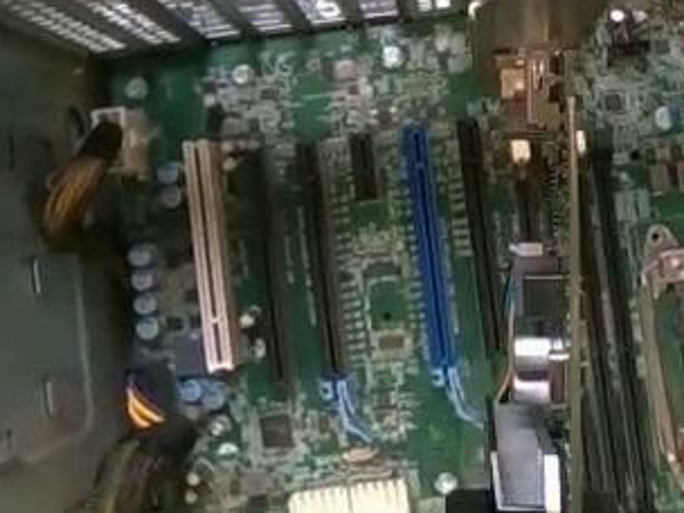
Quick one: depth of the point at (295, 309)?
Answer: 34.7 centimetres
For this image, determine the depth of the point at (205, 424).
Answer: 35.1 centimetres
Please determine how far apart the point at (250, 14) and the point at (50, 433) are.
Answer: 15.3 centimetres
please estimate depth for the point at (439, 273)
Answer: 33.5 centimetres
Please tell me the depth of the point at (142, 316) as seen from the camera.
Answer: 35.3 centimetres
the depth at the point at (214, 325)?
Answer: 34.0 centimetres
